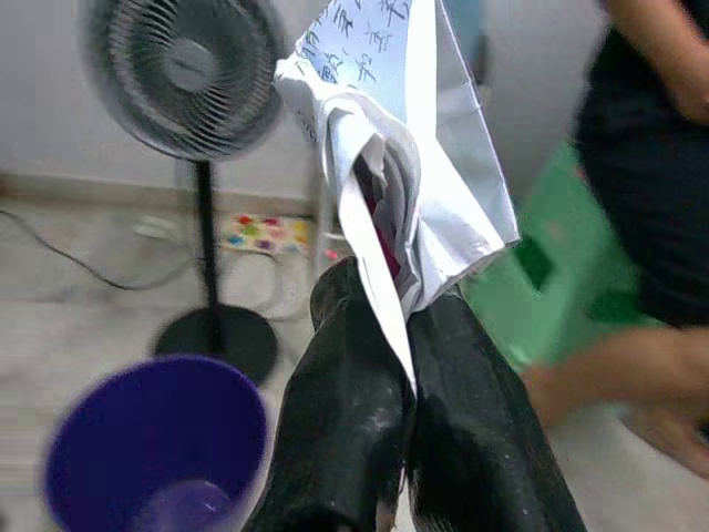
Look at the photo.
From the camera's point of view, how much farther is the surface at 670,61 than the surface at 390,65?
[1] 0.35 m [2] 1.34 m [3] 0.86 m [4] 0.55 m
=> 4
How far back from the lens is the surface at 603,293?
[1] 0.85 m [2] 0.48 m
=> 1
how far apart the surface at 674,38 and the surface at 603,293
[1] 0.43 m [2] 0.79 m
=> 1
